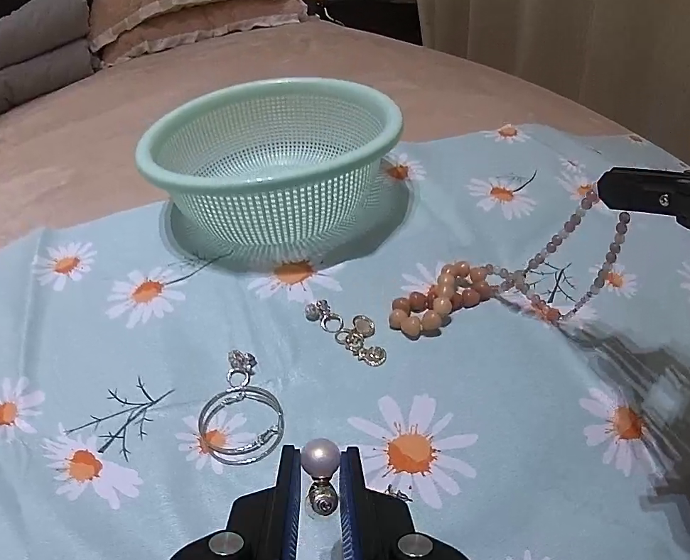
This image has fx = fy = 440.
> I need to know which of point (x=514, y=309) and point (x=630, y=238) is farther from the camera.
point (x=630, y=238)
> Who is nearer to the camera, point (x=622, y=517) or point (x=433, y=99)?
point (x=622, y=517)
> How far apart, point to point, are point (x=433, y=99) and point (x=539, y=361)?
450 millimeters
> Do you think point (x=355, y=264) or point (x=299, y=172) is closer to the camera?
point (x=299, y=172)
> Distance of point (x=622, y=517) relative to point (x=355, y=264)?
235 millimeters
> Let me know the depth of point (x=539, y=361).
243 millimeters
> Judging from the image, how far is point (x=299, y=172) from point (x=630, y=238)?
293 millimeters
